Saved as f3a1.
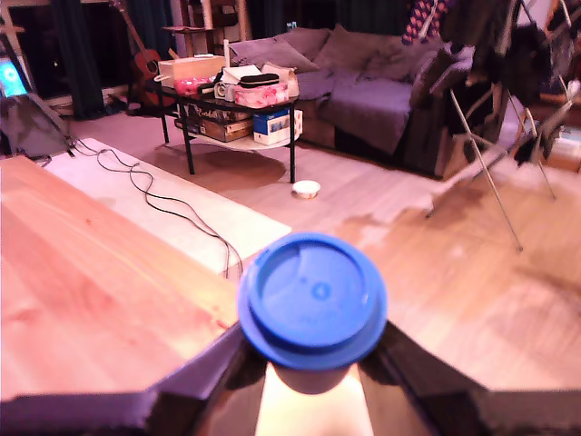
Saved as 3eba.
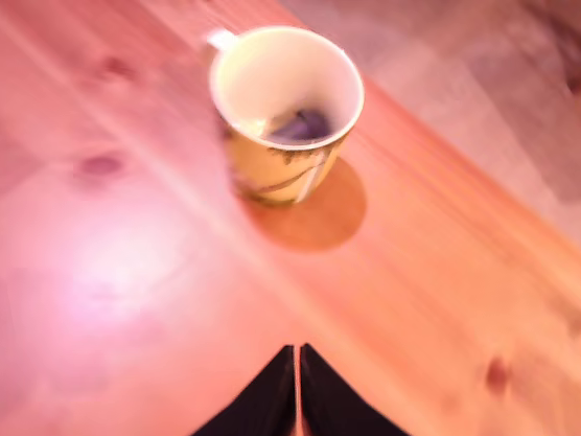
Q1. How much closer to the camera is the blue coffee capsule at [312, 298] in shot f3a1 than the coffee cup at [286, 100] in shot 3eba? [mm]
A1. 217 mm

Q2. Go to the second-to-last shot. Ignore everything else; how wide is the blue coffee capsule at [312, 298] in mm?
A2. Roughly 36 mm

